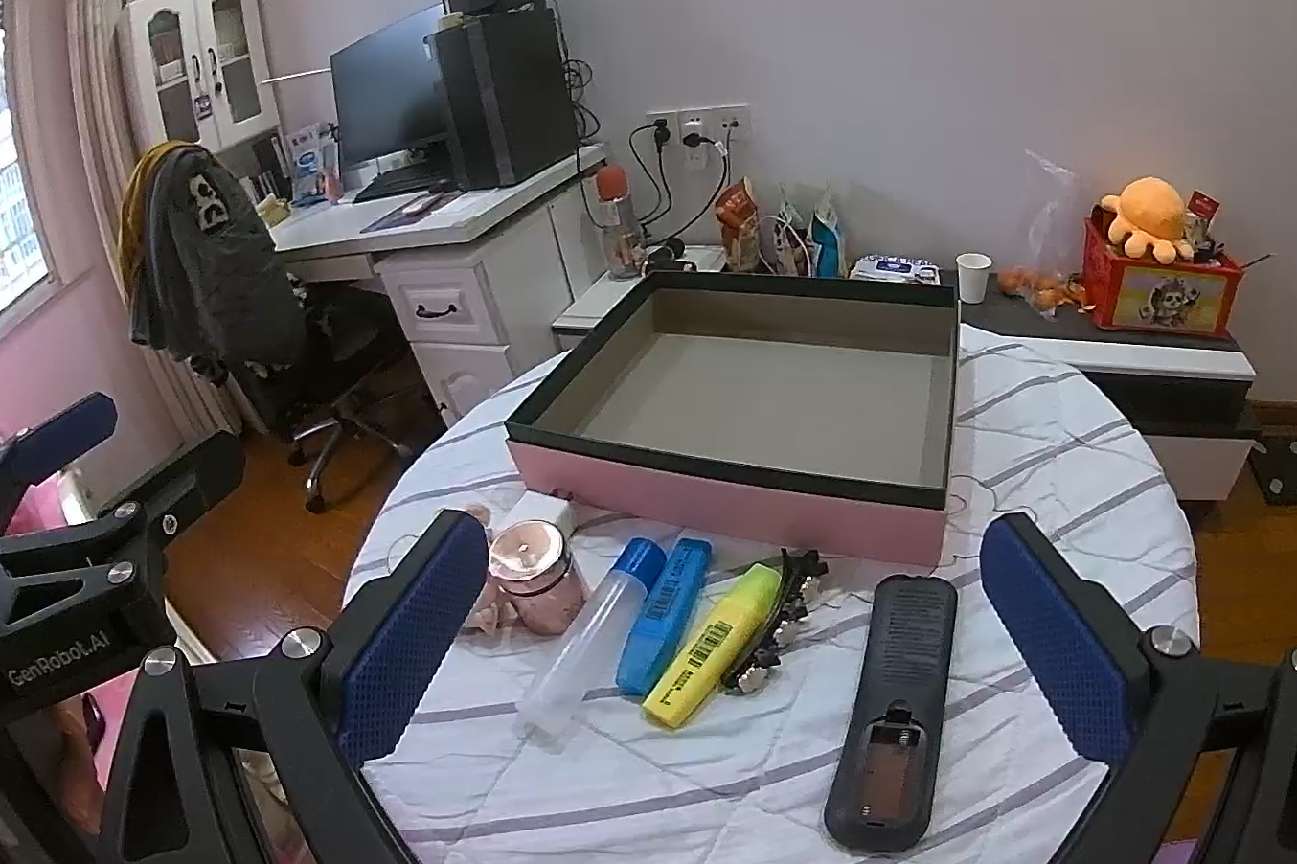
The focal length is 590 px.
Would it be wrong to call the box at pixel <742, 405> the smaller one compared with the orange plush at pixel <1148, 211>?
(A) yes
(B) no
(A) yes

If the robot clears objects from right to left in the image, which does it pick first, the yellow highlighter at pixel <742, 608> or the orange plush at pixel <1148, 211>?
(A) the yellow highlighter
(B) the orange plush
(B) the orange plush

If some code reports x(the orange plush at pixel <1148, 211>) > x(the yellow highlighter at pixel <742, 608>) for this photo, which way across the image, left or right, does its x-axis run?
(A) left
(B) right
(B) right

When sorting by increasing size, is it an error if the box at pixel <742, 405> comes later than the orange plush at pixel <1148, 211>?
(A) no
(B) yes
(A) no

